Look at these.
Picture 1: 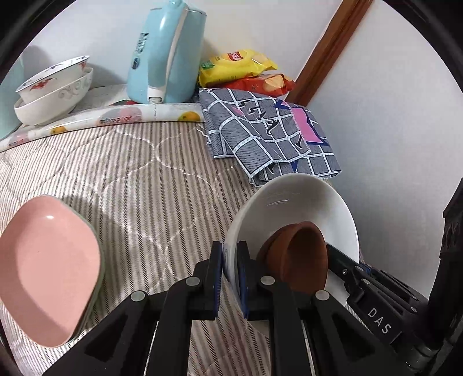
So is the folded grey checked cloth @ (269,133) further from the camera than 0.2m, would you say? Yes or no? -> Yes.
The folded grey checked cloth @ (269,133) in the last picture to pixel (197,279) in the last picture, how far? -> Roughly 0.276m.
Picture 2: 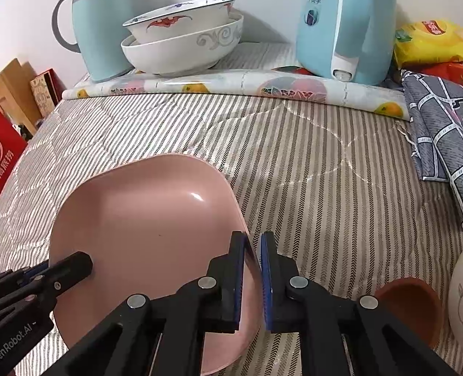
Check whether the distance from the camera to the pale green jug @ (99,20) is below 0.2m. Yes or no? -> No.
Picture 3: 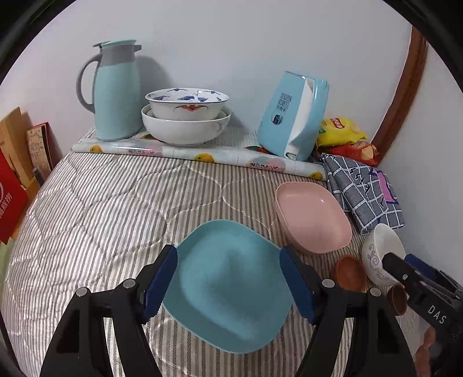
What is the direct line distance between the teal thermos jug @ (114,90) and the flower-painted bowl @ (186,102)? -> Roughly 0.181m.
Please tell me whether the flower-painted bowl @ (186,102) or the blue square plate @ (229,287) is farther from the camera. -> The flower-painted bowl.
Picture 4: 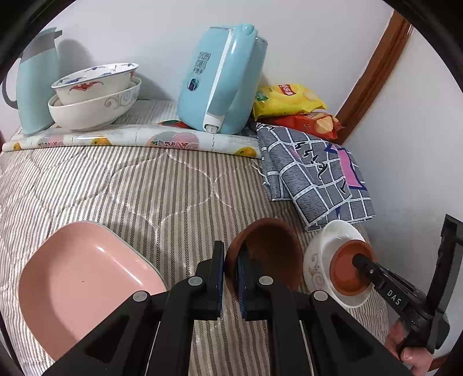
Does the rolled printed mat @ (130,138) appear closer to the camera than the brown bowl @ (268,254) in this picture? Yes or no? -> No.
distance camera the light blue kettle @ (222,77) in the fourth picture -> Roughly 0.184m.
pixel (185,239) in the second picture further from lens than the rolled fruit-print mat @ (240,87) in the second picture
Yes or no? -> No.
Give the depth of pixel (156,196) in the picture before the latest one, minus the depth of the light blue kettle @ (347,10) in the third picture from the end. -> 0.133m.
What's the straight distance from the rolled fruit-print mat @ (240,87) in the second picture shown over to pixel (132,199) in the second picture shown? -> Roughly 0.180m.
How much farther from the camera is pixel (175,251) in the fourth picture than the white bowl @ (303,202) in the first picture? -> 0.040m.
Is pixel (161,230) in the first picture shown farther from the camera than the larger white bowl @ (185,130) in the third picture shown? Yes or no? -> No.
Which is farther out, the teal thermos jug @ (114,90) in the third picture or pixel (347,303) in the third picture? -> The teal thermos jug @ (114,90) in the third picture.
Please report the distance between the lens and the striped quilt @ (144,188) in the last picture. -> Roughly 0.218m.
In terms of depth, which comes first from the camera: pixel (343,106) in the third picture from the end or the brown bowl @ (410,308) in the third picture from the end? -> The brown bowl @ (410,308) in the third picture from the end.
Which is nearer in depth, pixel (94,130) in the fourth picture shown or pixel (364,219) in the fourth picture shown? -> Pixel (94,130) in the fourth picture shown.
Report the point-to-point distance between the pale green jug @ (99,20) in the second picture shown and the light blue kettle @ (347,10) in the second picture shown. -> Roughly 0.384m.
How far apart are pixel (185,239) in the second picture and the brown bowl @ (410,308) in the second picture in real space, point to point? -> Roughly 0.176m.
